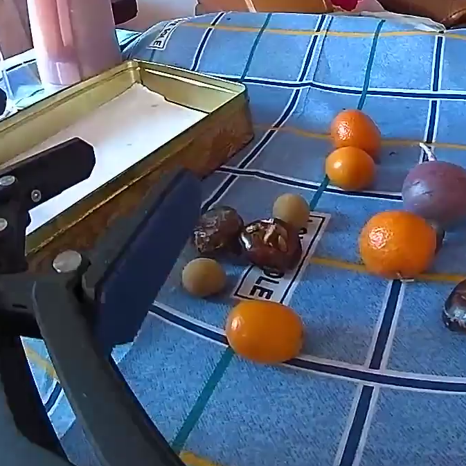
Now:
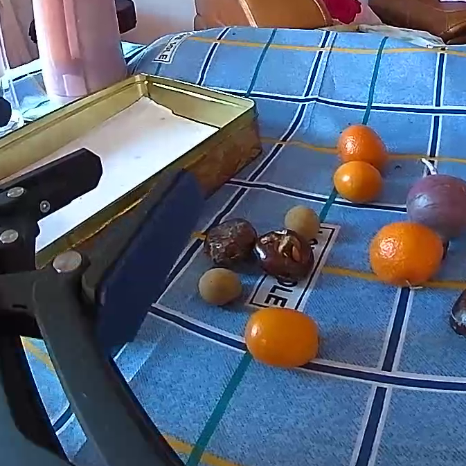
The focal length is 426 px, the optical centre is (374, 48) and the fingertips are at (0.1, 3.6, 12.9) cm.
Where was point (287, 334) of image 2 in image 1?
[268, 328]
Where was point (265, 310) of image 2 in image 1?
[248, 302]
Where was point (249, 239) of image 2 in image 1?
[235, 227]
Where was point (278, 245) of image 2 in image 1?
[263, 234]
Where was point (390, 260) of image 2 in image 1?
[379, 251]
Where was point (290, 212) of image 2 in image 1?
[279, 200]
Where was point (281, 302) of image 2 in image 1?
[267, 294]
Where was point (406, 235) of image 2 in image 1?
[397, 225]
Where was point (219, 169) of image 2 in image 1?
[208, 155]
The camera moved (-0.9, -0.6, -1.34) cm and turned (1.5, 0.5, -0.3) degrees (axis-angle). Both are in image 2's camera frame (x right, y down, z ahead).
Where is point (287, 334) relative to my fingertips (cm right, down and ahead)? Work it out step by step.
Same point in image 1: (268, 328)
Lens distortion: too large to triangulate
Estimated depth ≈ 18.1 cm
Right of the camera ≈ -4.5 cm
Down from the camera ≈ 14.8 cm
Offset = (right, down, depth) - fingertips = (-4.5, 14.8, 18.1) - (0.1, 3.6, 12.9) = (-4.6, 11.2, 5.2) cm
Between the fingers? no
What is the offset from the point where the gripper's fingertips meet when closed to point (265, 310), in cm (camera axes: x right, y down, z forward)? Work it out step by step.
Same point in image 1: (248, 302)
Lens distortion: too large to triangulate
Estimated depth ≈ 19.2 cm
Right of the camera ≈ -5.9 cm
Down from the camera ≈ 14.1 cm
Offset = (right, down, depth) - fingertips = (-5.9, 14.1, 19.2) - (0.1, 3.6, 12.9) = (-6.0, 10.5, 6.3) cm
Between the fingers? no
